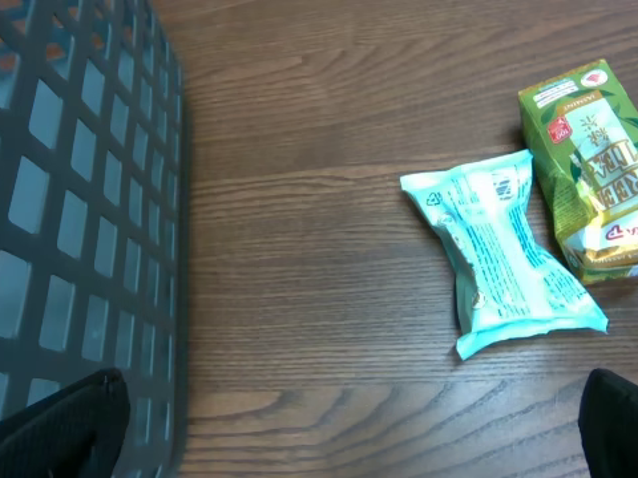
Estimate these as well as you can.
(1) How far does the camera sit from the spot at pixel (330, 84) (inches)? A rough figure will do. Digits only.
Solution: 15
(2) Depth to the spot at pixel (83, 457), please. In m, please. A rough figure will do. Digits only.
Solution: 0.08
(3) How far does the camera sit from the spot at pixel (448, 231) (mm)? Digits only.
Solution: 262
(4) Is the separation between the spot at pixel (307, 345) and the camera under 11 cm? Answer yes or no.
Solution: No
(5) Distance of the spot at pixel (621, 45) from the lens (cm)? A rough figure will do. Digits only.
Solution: 32
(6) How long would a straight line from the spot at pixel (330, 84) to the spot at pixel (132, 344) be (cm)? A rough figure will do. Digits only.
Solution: 26
